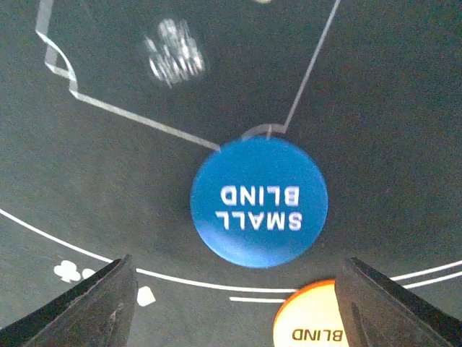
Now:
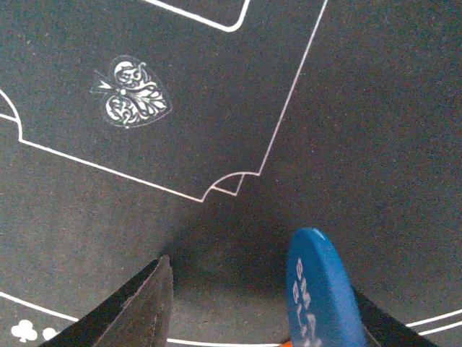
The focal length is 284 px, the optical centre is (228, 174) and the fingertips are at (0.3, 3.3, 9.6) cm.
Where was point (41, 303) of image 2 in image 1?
[84, 246]
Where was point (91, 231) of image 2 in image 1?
[131, 178]
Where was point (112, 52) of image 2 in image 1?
[157, 10]
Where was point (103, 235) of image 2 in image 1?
[142, 183]
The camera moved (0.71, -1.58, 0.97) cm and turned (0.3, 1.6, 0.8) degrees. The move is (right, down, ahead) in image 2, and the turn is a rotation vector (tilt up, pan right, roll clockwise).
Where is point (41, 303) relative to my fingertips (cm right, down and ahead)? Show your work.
Match in image 1: (84, 246)
Lens distortion: small
With the camera's turn undone = (84, 246) rotated by (-0.3, -1.6, -0.8) degrees = (75, 251)
Shift in y = 251 - 303 = -52 px
Pixels from centre = 251 - 174 = 77 px
Depth = (focal length * move down - pixels from centre * move ahead) / shift = (284 * (-1.58) - 77 * 0.97) / (-52) = (-448.72 - 74.69) / (-52) = -523.41 / (-52) = 10.1 cm
Right of the camera = (x - centre x) * depth / focal length = (41 - 228) * 10.1 / 284 = -6.7 cm
Down from the camera = (y - centre y) * depth / focal length = (303 - 174) * 10.1 / 284 = 4.6 cm
From the fingertips = (right, down, depth) - fingertips = (-6.7, 4.6, 10.1) - (0.3, 3.3, 9.6) = (-7.0, 1.3, 0.5) cm
Between the fingers? no
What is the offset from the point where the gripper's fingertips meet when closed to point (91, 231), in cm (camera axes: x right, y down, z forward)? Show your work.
Match in image 1: (131, 178)
Lens distortion: small
With the camera's turn undone = (131, 178) rotated by (-0.3, -1.6, -0.8) degrees = (122, 181)
Shift in y = 181 - 231 = -50 px
Pixels from centre = 181 - 174 = 7 px
Depth = (focal length * move down - pixels from centre * move ahead) / shift = (284 * (-1.58) - 7 * 0.97) / (-50) = (-448.72 - 6.79) / (-50) = -455.51 / (-50) = 9.1 cm
Right of the camera = (x - centre x) * depth / focal length = (91 - 228) * 9.1 / 284 = -4.4 cm
Down from the camera = (y - centre y) * depth / focal length = (231 - 174) * 9.1 / 284 = 1.8 cm
From the fingertips = (right, down, depth) - fingertips = (-4.4, 1.8, 9.1) - (0.3, 3.3, 9.6) = (-4.7, -1.5, -0.5) cm
Between the fingers? maybe
